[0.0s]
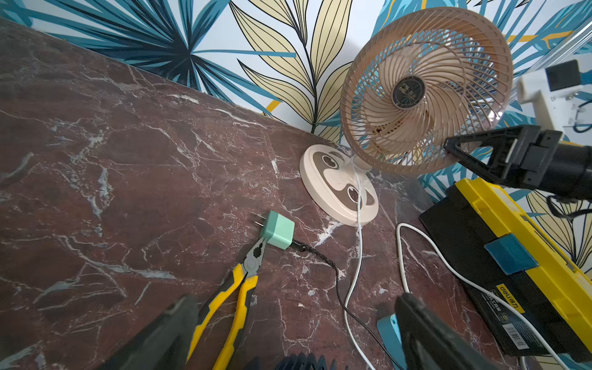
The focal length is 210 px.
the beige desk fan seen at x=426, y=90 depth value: 35.0 centimetres
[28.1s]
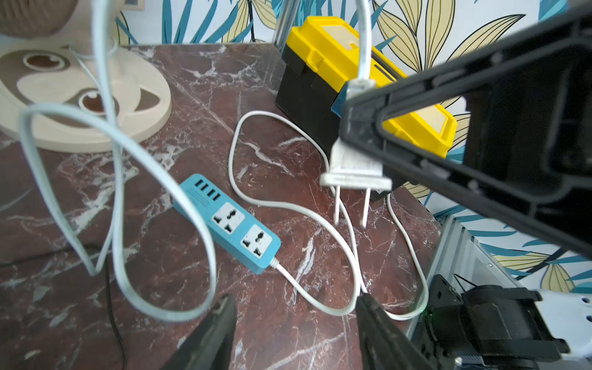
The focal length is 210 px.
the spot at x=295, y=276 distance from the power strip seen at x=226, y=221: 13.0 centimetres
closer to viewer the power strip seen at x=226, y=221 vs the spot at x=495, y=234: the power strip seen at x=226, y=221
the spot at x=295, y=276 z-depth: 31.6 centimetres
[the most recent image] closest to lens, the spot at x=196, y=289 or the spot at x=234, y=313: the spot at x=234, y=313
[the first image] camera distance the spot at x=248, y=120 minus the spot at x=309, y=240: 11.9 centimetres
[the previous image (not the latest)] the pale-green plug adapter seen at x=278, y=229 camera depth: 30.9 centimetres
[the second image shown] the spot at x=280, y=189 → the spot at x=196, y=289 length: 19.6 centimetres
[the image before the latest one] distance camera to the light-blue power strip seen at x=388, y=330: 31.0 centimetres
